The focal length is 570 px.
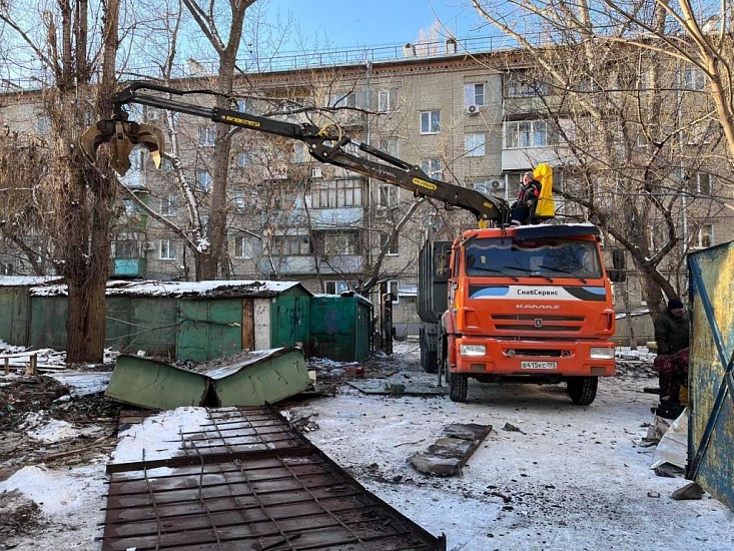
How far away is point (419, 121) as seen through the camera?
107 ft

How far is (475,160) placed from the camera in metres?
31.4

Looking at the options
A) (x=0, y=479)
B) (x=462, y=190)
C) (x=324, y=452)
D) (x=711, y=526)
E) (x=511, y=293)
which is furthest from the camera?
(x=462, y=190)

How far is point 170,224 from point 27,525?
14.6m

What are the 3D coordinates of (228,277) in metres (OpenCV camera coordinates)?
(-6.73, 0.07, 27.52)

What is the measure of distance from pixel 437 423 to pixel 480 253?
2.73 meters

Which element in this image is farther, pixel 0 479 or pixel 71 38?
pixel 71 38

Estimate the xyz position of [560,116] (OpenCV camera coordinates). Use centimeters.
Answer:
(462, -380, 1352)

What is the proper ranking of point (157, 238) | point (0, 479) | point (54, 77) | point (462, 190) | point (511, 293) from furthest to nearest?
point (157, 238) → point (54, 77) → point (462, 190) → point (511, 293) → point (0, 479)

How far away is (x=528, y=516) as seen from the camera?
168 inches

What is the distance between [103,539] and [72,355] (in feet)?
34.5

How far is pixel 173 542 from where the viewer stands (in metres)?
3.66

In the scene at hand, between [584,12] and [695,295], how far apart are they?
17.8 feet

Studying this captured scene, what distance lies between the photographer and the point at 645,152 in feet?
36.5

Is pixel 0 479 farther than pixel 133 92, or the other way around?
pixel 133 92

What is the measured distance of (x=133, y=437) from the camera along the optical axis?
644 cm

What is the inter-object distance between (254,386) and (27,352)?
10750 millimetres

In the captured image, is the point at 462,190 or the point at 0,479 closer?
the point at 0,479

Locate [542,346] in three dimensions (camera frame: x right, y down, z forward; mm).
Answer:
(2522, 1016, 8133)

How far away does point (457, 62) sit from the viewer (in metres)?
31.3

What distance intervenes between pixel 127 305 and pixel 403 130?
19.3 meters

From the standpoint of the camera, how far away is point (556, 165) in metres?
15.9

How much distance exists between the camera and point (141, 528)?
12.9 ft
